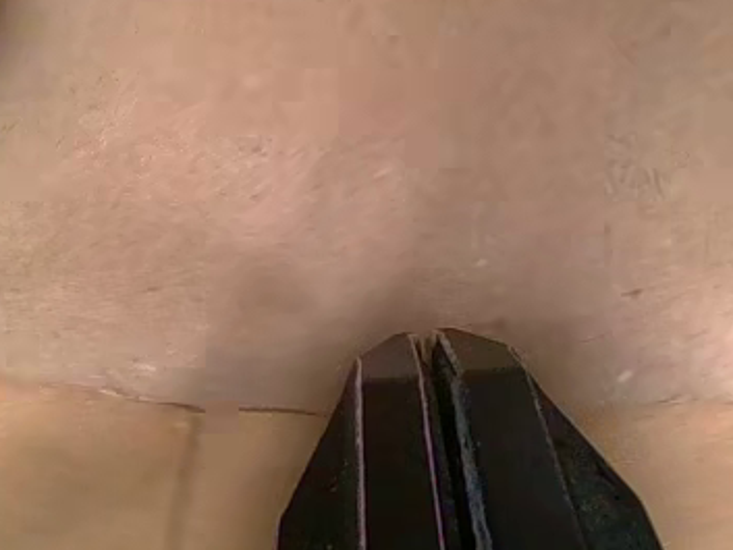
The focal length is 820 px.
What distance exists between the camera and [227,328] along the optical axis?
112 millimetres

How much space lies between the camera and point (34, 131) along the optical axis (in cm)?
12.7

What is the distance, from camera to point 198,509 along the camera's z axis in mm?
100

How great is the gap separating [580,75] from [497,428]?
5.9 centimetres

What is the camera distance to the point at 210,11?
12.8 centimetres

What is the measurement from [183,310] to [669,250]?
6.5cm

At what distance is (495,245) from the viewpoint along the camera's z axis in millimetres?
109

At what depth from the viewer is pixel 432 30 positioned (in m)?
0.119

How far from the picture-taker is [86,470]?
0.341ft

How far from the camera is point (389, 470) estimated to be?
0.071m

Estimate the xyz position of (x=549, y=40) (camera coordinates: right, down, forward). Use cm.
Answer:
(2.5, -3.2, 11.6)

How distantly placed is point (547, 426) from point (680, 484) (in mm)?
29

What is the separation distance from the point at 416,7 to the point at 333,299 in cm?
4.5

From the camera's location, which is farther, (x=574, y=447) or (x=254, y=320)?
(x=254, y=320)

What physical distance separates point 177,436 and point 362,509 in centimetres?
4.5

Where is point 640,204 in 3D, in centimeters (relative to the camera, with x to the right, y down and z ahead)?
(3.5, -0.9, 10.8)

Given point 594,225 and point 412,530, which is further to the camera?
point 594,225

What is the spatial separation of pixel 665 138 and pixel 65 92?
8.9cm

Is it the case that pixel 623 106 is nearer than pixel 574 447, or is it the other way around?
pixel 574 447

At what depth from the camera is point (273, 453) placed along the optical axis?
0.102 metres

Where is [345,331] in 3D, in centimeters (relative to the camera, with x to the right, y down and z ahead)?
(-0.3, 0.7, 10.8)
